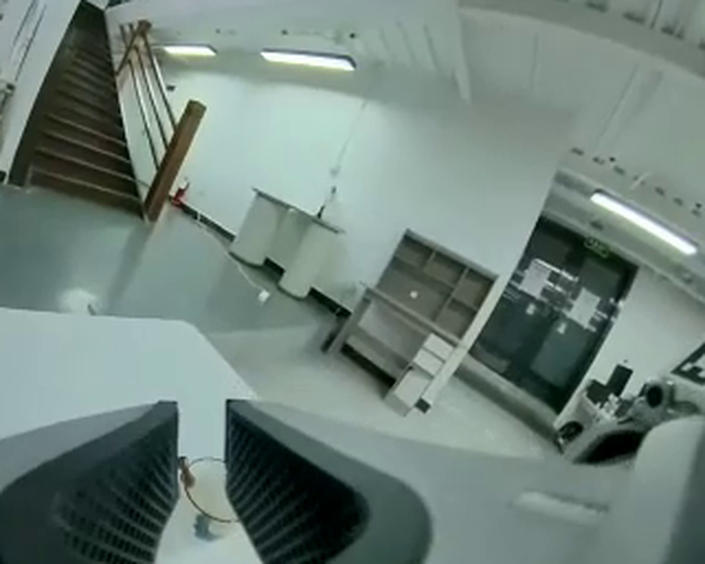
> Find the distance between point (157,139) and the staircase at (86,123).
85 centimetres
